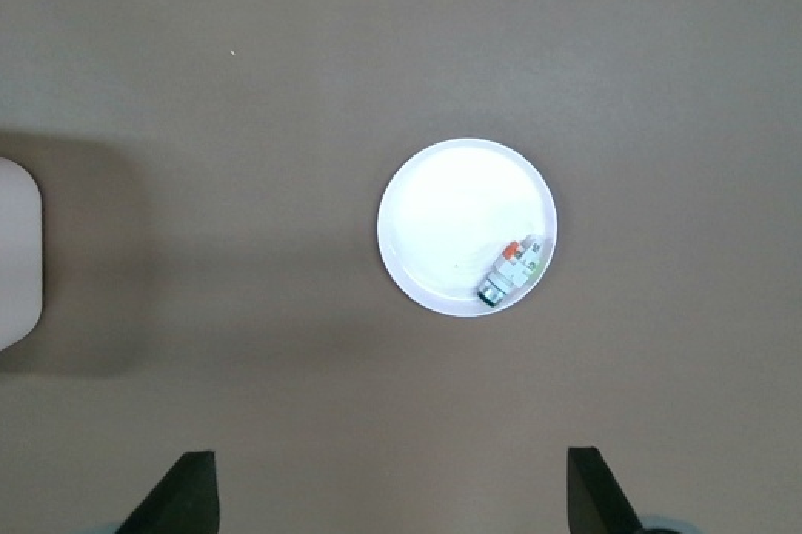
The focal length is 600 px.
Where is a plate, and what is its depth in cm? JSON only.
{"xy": [467, 196], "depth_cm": 62.0}
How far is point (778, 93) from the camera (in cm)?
61.3
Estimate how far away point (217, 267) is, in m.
0.632
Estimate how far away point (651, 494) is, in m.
0.671
